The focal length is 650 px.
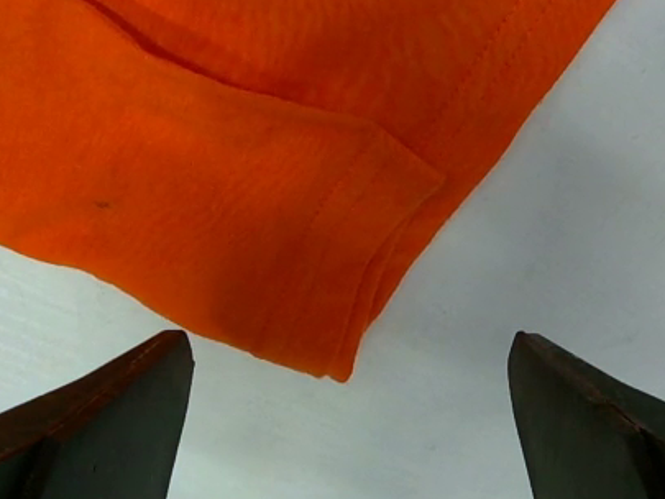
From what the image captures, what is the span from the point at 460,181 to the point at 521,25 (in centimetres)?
4.1

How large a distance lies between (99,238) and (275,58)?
65 millimetres

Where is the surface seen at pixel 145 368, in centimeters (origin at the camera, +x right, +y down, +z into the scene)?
(-3.4, 2.2, 11.8)

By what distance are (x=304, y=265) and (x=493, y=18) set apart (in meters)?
0.078

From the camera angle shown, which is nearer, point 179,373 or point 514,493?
point 179,373

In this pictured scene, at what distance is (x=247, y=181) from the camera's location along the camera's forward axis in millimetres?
166

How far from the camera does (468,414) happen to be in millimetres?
208

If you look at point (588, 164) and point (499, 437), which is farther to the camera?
point (499, 437)

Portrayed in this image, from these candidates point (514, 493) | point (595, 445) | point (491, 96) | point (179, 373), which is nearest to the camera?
point (595, 445)

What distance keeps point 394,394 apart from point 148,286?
0.082 meters

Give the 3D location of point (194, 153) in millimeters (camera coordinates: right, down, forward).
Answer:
(-34, -24, 162)

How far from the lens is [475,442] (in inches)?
8.39

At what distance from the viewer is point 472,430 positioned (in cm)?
21.1

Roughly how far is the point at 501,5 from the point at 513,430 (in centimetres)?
13.4

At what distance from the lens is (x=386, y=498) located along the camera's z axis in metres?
0.220

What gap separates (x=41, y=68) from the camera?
148mm

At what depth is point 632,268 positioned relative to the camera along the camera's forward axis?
0.625 ft

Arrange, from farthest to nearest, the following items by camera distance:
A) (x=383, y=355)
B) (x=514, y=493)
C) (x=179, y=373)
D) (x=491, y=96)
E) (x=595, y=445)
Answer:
(x=514, y=493)
(x=383, y=355)
(x=491, y=96)
(x=179, y=373)
(x=595, y=445)

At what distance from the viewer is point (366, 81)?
15.8 cm

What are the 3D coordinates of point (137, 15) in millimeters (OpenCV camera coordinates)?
(-44, -53, 148)

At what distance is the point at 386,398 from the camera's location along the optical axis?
202 millimetres

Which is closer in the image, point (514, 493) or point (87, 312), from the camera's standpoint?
point (87, 312)

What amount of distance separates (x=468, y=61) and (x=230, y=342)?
0.319ft
